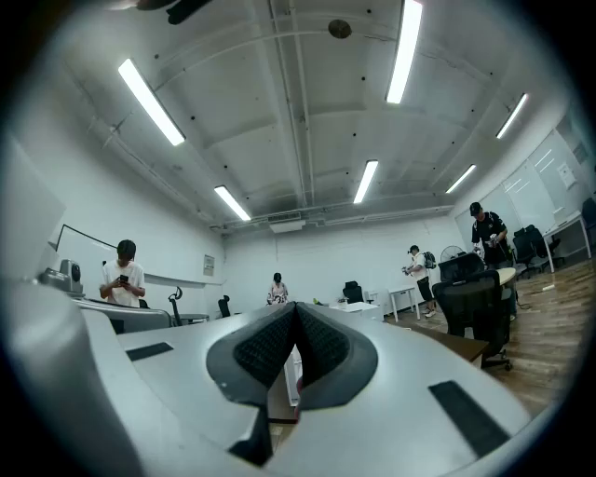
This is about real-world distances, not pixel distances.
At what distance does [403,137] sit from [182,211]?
5523 mm

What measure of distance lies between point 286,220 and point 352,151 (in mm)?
2336

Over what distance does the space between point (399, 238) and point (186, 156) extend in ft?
18.881

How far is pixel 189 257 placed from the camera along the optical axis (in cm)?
303.6

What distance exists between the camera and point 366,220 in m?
3.985

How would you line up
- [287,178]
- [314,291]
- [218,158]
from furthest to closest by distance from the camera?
[314,291]
[287,178]
[218,158]

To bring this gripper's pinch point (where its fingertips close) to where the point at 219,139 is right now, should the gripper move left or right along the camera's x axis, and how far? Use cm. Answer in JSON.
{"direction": "left", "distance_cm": 131.7}

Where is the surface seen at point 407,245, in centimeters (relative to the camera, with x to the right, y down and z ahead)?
(342.5, 28.0, 378.2)

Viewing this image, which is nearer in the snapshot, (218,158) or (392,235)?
(218,158)

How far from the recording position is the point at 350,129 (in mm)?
2226

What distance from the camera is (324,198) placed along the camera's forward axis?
14.010ft

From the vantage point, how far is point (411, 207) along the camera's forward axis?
4.020 metres

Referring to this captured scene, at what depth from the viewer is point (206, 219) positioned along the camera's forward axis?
360.7 cm

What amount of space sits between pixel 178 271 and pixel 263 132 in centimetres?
340.5

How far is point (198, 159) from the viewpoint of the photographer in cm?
193.1

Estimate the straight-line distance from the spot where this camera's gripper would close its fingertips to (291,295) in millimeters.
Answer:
4102

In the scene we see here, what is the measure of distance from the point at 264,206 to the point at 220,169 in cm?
175.6

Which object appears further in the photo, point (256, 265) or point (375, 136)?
point (256, 265)

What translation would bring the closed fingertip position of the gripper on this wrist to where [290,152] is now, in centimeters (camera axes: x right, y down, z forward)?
(-14.4, -161.1, 227.2)

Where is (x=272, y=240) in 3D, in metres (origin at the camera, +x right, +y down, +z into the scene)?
(-0.835, 0.137, 4.496)

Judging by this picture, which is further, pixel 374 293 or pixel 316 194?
pixel 316 194

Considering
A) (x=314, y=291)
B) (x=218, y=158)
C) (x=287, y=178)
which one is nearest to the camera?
(x=218, y=158)

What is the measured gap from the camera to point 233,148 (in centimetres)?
219.1

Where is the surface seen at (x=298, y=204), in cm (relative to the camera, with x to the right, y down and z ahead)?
(0.6, -94.7, 409.4)

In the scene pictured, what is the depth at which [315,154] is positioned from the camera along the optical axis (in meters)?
2.736

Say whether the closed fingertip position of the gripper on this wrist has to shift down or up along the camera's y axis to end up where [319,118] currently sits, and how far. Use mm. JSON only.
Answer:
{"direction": "up", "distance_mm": 2098}

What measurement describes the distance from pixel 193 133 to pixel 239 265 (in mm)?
3745
